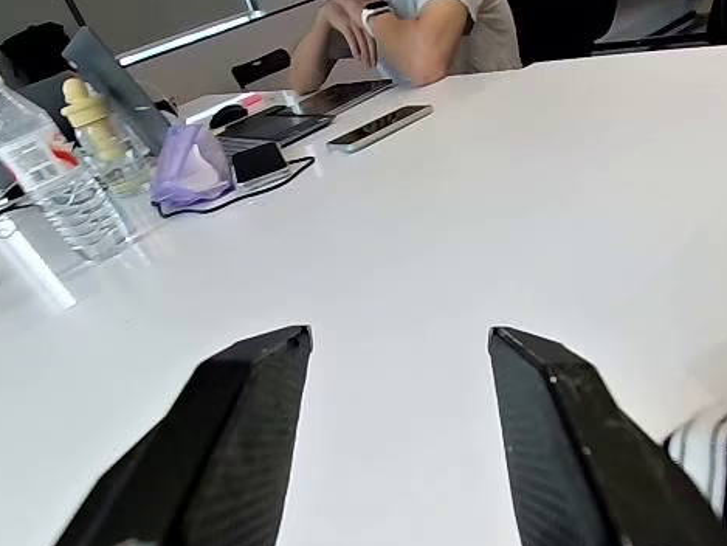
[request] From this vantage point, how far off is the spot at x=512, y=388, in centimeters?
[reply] Looks like 8.4 centimeters.
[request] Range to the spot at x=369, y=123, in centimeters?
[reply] I'd estimate 78.1 centimeters.
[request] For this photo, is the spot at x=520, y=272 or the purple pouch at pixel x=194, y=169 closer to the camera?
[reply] Closer: the spot at x=520, y=272
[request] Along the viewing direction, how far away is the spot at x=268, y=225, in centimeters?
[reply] Roughly 56.4 centimeters from the viewpoint.
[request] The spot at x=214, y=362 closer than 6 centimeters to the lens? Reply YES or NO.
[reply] NO
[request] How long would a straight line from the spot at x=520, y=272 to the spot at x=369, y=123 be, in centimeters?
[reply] That's roughly 52.5 centimeters.
